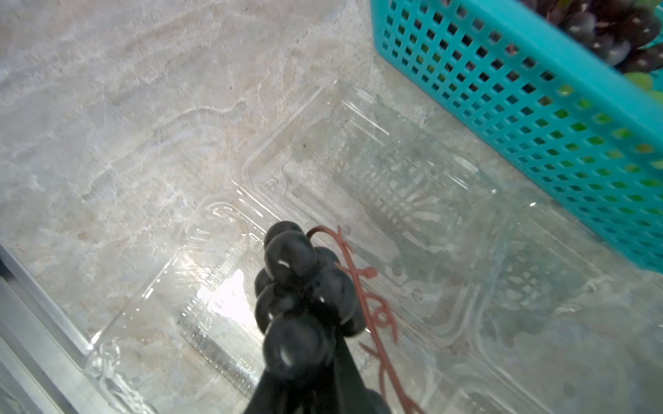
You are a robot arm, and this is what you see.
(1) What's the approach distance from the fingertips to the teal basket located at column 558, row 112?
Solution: around 3.6 inches
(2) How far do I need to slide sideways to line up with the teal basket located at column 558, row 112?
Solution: right 5.7 inches
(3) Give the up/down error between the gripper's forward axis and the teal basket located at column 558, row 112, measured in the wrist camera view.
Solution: up 2.9 inches
